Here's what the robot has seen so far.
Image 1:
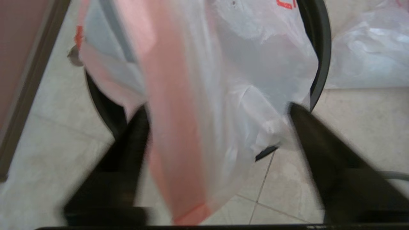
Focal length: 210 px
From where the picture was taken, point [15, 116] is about 51.8 cm away.
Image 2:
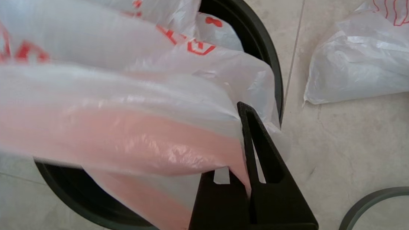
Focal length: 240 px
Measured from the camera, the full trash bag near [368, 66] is 37.7 cm away.
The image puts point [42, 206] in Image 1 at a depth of 51.5 cm.
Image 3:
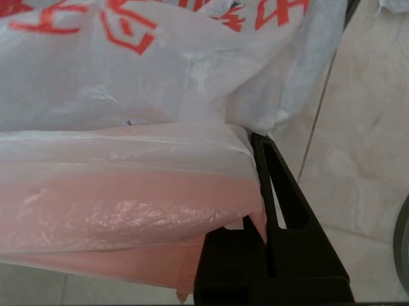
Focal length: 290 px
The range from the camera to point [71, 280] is 47.3 cm.
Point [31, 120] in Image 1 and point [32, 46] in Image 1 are 18.9 cm apart.
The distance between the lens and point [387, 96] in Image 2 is 43.5 cm.
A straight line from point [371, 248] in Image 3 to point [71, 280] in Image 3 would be 45.3 cm long.
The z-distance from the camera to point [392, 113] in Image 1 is 42.1 cm.
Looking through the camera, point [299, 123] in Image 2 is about 45.6 cm away.
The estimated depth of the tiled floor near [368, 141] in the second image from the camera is 43.2 cm.
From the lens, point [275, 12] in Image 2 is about 48.9 cm away.
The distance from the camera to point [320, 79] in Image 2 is 40.8 cm.
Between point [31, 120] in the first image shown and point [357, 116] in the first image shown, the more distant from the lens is point [31, 120] in the first image shown.
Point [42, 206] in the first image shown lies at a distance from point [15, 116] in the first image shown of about 23.7 cm.
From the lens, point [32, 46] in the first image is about 50.6 cm away.
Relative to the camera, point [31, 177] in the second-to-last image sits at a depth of 53.8 cm.
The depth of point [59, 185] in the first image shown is 51.2 cm.
